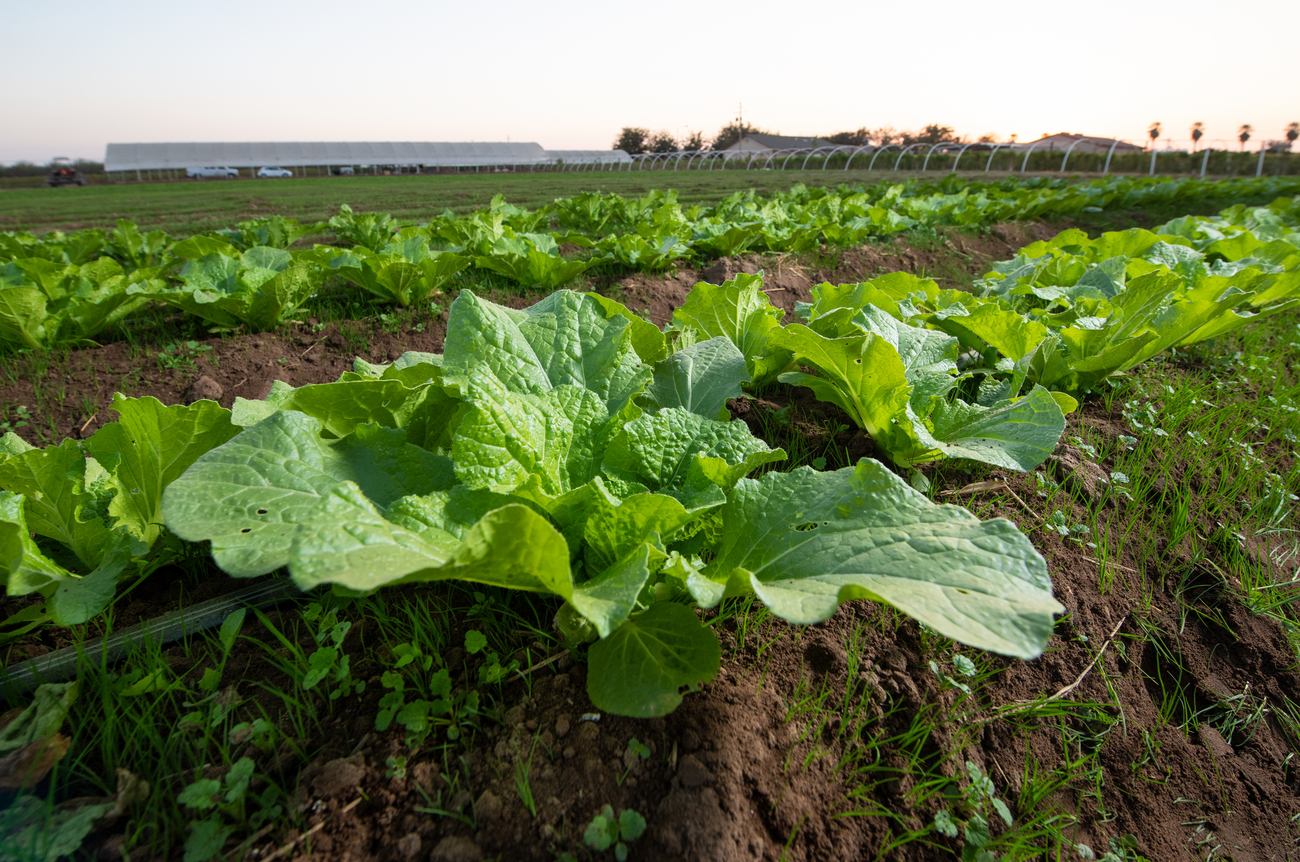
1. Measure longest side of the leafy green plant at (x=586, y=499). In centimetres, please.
It's 46.7 cm long.
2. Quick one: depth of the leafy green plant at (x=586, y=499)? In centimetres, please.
Looks like 41.2 cm.
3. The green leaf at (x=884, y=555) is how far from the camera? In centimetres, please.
The camera is 38.0 cm from the green leaf at (x=884, y=555).
